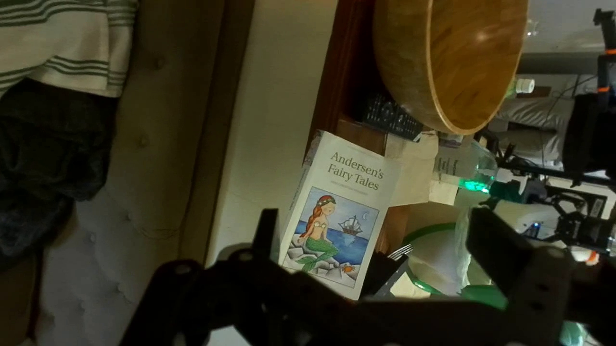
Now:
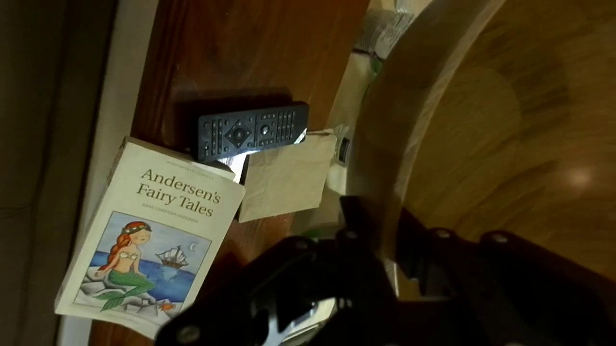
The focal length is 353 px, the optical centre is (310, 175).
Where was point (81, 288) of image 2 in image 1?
[287, 253]
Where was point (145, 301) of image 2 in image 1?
[331, 264]
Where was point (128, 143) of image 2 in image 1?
[324, 132]
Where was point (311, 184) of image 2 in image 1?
[423, 178]
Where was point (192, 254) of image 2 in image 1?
[365, 223]
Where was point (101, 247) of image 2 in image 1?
[302, 217]
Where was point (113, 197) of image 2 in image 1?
[313, 175]
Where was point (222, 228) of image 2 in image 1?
[385, 199]
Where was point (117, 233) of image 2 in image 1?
[313, 205]
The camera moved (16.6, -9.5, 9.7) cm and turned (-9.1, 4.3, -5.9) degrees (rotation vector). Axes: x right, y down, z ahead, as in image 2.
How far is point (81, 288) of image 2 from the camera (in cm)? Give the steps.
In image 1: (287, 253)
Lens distortion: small
Without the rotation = (287, 253) rotated by (9.1, -4.3, 5.9) degrees = (256, 192)
Shift in x = 256 - 81 = 175 px
Pixels from centre = 256 - 310 = -54 px
Depth = (focal length * move right - pixels from centre * move ahead) / shift = (353 * 16.6 - (-54) * 9.7) / 175 = (5859.8 - (-523.8)) / 175 = 6383.6 / 175 = 36.5 cm
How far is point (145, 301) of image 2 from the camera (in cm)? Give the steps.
In image 1: (331, 264)
Lens distortion: small
Without the rotation = (331, 264) rotated by (9.1, -4.3, 5.9) degrees = (298, 207)
Shift in x = 298 - 145 = 153 px
Pixels from centre = 298 - 310 = -12 px
Depth = (focal length * move right - pixels from centre * move ahead) / shift = (353 * 16.6 - (-12) * 9.7) / 153 = (5859.8 - (-116.4)) / 153 = 5976.2 / 153 = 39.1 cm
